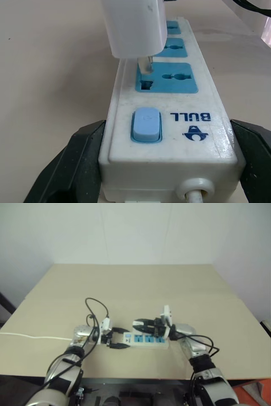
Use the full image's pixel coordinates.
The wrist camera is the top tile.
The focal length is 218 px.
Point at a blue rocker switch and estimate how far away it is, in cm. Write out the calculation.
Position in the image: (146, 125)
Endpoints: (132, 125), (161, 125)
Size in the image = 161 - 132 = 29 px
Actual size ≈ 1.2 cm
Distance from the camera = focal length × actual size / size in the image = 218 × 1.2 / 29 = 9.0 cm
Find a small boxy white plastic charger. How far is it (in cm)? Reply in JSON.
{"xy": [132, 15], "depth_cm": 7.9}
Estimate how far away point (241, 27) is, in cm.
27.4
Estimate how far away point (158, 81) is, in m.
0.12
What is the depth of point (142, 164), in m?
0.08
